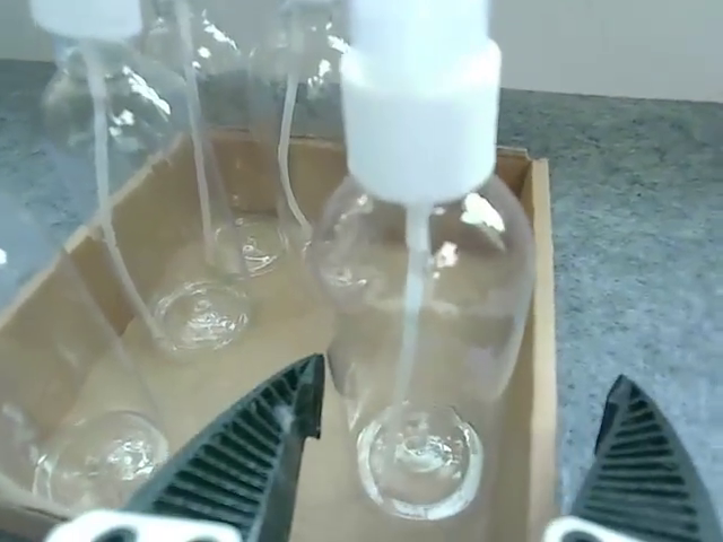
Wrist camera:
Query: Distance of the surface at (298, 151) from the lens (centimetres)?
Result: 21.4 centimetres
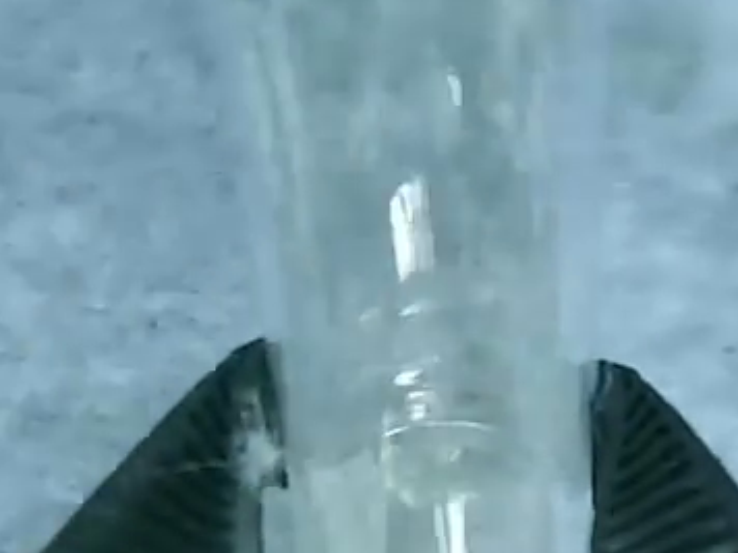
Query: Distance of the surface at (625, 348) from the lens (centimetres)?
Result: 13.5 centimetres
